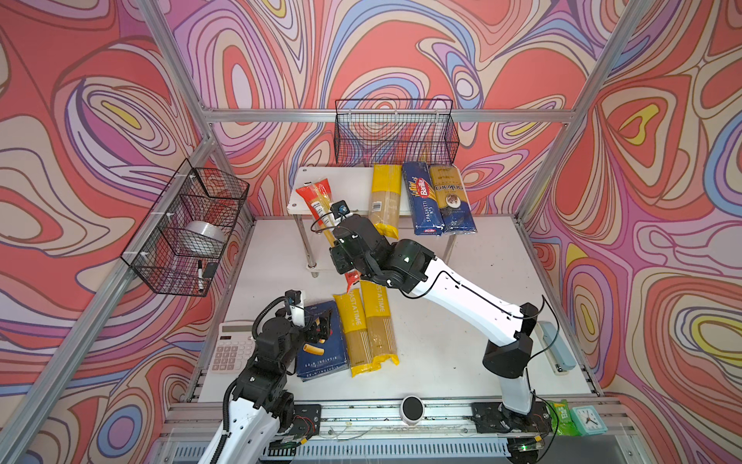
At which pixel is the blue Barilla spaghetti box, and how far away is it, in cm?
(428, 220), 69.1 cm
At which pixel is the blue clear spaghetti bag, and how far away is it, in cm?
(457, 218), 70.6 cm
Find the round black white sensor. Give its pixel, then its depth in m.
(412, 407), 0.724 m
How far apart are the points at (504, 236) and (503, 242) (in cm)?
3.2
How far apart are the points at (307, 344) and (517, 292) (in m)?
0.74
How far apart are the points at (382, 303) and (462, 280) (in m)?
0.50
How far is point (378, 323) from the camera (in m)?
0.90
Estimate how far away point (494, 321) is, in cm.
45.7
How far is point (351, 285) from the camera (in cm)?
68.1
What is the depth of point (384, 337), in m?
0.86
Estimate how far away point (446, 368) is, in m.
0.84
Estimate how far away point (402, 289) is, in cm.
50.1
